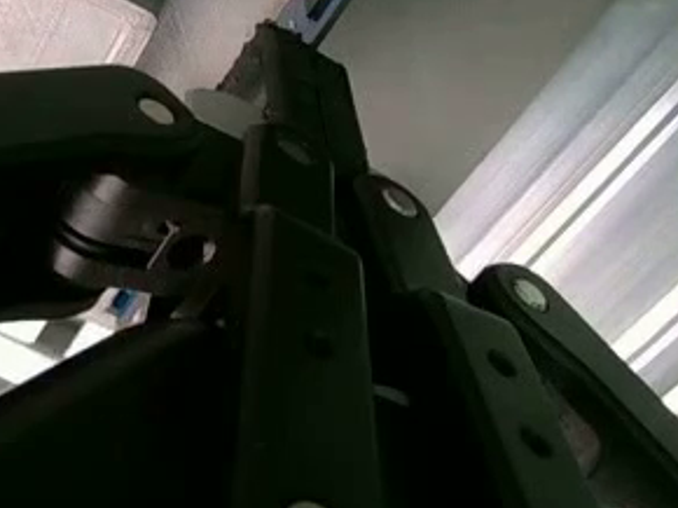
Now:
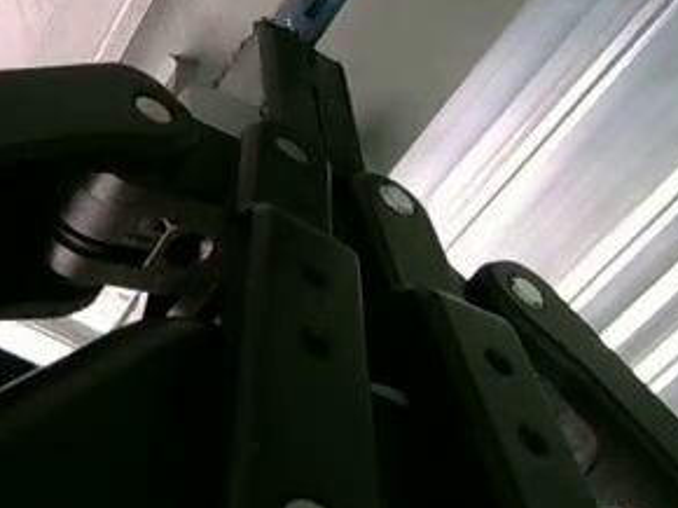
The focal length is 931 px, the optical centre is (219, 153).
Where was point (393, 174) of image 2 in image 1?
hidden
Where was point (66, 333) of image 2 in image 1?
hidden
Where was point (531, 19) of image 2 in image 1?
[569, 80]
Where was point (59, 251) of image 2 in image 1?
on the gripper
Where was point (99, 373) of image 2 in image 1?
on the gripper
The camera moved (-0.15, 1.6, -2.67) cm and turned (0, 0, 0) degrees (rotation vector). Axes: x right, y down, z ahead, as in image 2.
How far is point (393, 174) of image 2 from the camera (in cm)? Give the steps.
In image 1: hidden, so can't triangulate
Estimated depth ≈ 23.4 cm
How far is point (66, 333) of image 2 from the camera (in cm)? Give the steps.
In image 1: hidden, so can't triangulate
Estimated depth ≈ 27.3 cm
